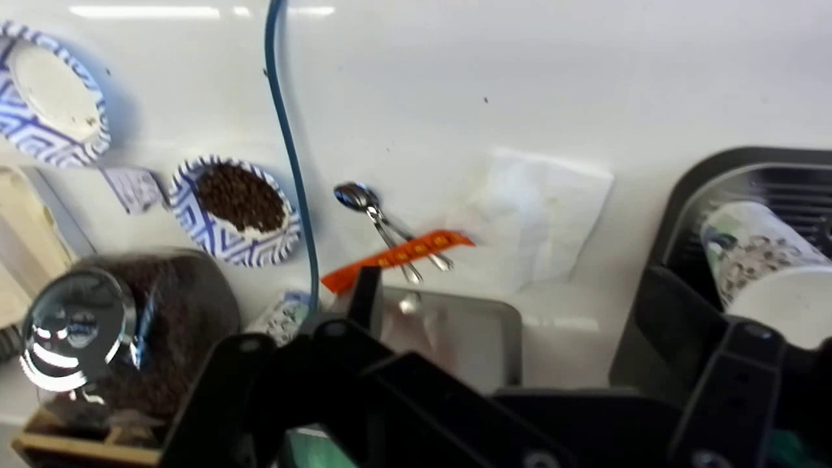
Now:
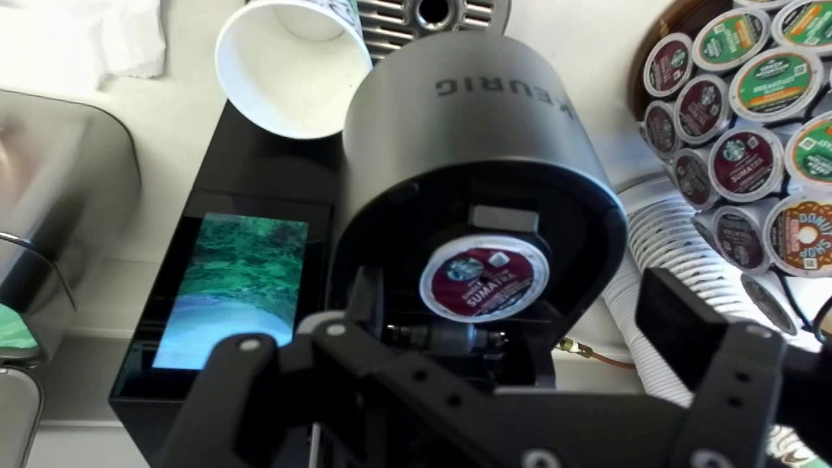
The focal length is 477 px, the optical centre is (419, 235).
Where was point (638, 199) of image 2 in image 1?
out of view
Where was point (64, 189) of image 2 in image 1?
[513, 379]
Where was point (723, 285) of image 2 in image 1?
out of view
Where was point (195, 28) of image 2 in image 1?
[605, 250]
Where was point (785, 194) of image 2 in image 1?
out of view
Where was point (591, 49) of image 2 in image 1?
out of view
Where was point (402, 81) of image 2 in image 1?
out of view
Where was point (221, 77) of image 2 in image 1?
hidden
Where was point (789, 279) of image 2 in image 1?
out of view
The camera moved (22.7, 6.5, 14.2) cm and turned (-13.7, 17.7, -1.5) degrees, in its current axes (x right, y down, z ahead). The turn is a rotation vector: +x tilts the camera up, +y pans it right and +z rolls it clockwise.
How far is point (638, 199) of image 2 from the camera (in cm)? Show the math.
Same point in image 1: out of view, so can't triangulate
Depth ≈ 56.7 cm
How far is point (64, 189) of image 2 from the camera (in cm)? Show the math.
Same point in image 1: (513, 379)
Lens distortion: small
Without the rotation = (513, 379) rotated by (13.7, -17.7, 1.5) degrees = (361, 259)
Disparity in x = 361 − 64 = 297 px
Pixels from centre = 361 − 419 = -58 px
Depth = (focal length × move right − pixels from centre × move ahead) ÷ disparity = (477 × 22.7 − (-58) × 14.2) ÷ 297 = (10827.9 − (-823.6)) ÷ 297 = 11651.5 ÷ 297 = 39.2 cm
